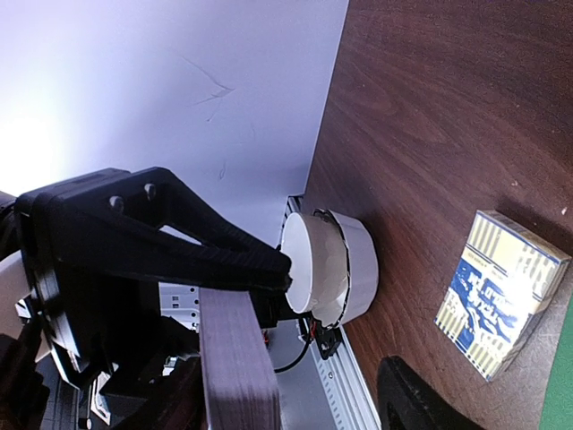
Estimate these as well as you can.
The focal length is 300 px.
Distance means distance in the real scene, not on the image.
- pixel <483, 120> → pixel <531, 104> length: 0.041 m
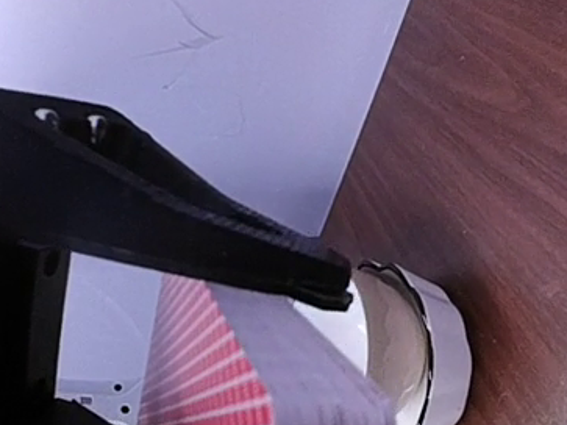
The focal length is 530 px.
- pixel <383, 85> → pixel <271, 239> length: 0.390 m
